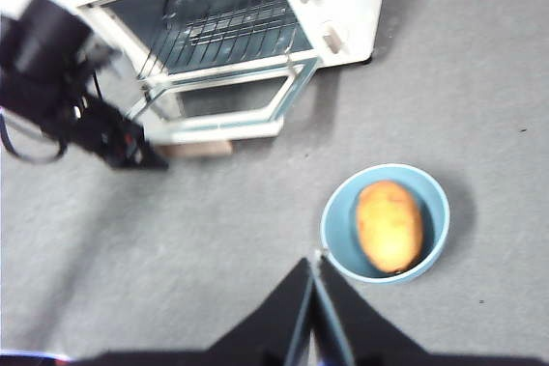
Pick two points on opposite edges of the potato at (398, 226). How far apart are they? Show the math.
Physical span ≈ 6.1 cm
Edges: (356, 226), (422, 226)
Span in the image = 422 − 356 = 66 px
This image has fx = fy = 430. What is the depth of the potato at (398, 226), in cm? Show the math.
Distance = focal length × physical span / span in the image = 430 × 6.1 / 66 = 39.7 cm
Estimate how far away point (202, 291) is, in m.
0.51
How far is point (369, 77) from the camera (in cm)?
57.8
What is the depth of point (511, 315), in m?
0.37
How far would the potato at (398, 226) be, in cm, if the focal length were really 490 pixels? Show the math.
Distance = focal length × physical span / span in the image = 490 × 6.1 / 66 = 45.3 cm
